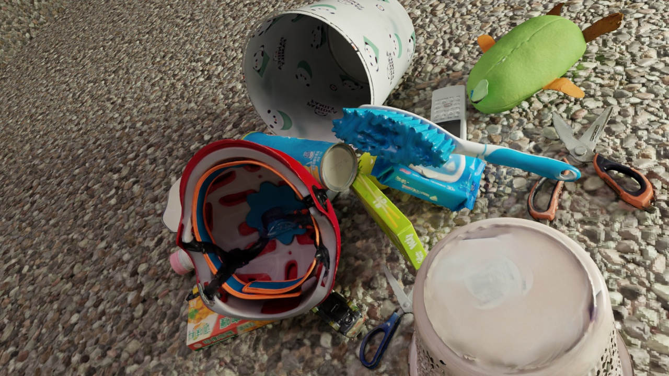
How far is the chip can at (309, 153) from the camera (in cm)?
73.1
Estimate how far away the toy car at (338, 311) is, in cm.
64.0
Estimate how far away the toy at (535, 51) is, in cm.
75.7
